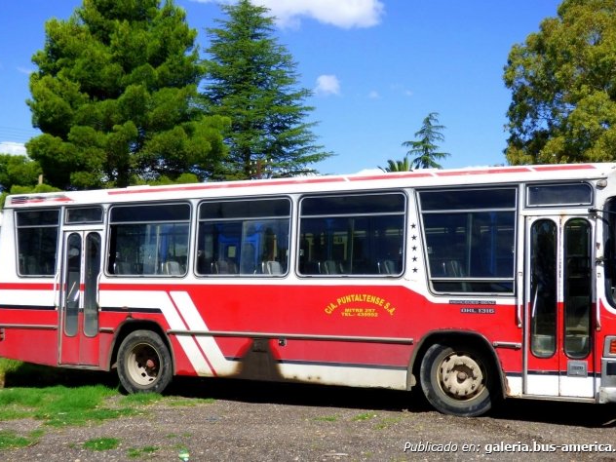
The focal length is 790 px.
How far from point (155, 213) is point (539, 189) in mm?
5638

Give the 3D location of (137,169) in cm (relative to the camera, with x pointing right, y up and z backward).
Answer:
(-553, 201, -2573)

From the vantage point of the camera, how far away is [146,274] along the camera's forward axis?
11.7 m

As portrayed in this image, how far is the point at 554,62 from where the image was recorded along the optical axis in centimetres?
2603

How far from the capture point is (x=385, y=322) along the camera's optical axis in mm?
9847

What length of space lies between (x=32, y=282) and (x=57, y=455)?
5.29 metres

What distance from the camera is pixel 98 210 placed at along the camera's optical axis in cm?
1224

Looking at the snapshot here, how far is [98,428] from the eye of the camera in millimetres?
9012

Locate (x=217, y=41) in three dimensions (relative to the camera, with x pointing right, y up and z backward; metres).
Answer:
(-4.15, 8.74, -36.39)

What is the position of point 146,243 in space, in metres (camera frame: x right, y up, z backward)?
(-2.40, -0.18, -11.79)

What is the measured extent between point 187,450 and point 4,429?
269 cm

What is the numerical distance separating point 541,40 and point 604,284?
68.1ft

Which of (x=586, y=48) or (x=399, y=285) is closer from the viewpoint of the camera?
(x=399, y=285)

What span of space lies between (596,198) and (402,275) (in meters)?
2.49

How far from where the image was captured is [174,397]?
11525mm

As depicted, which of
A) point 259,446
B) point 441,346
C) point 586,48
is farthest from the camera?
point 586,48

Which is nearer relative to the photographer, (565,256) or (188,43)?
(565,256)

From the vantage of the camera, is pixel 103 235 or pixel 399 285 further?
pixel 103 235

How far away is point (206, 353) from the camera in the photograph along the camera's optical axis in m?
11.1

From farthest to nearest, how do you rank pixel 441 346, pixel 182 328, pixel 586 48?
pixel 586 48 > pixel 182 328 > pixel 441 346

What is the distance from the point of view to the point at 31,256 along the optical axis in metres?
12.6

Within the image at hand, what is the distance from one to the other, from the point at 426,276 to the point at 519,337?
1356 mm

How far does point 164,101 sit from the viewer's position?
24911 millimetres
